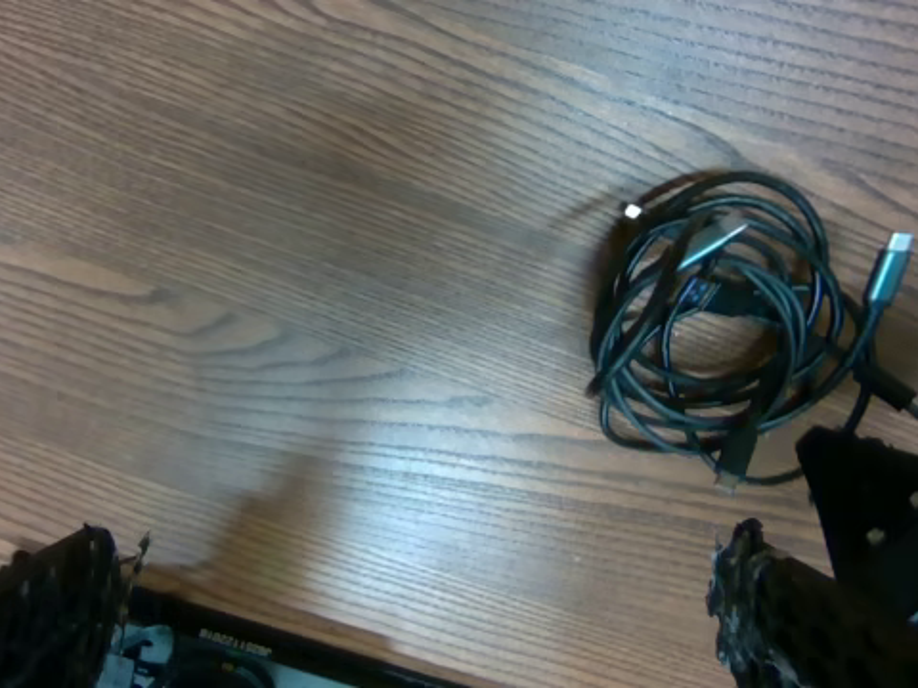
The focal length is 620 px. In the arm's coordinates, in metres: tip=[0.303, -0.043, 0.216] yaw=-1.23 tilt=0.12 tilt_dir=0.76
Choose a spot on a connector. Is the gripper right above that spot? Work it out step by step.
Connector: pixel (894, 255)
Going straight down, the gripper lands at: (447, 257)
Gap right in the picture ~ 0.207 m
Gap up in the picture ~ 0.007 m
Picture right, in the arm's axes = (cos(yaw), sin(yaw)) = (cos(-1.23), sin(-1.23)) = (0.334, -0.942)
Picture up, in the arm's axes = (-sin(yaw), cos(yaw)) = (0.942, 0.334)
Move = gap right * picture right + gap up * picture up = 0.207 * (0.334, -0.942) + 0.007 * (0.942, 0.334) = (0.076, -0.193) m
Goal = tip + move = (0.303, -0.043) + (0.076, -0.193) = (0.379, -0.236) m
Distance to move = sqrt(0.076**2 + (-0.193)**2) = 0.207 m
Lined up (within 0.02 m)? 0.207 >= 0.02, so no
